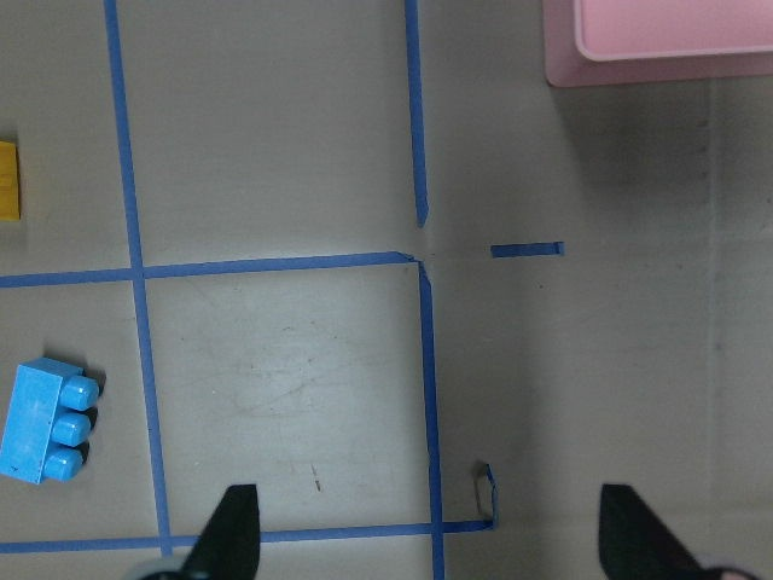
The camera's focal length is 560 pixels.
TCP lateral offset to the blue block located at (46, 425):
Left 29.3 centimeters
forward TCP travel left to the blue block located at (46, 425):
28.3 centimeters
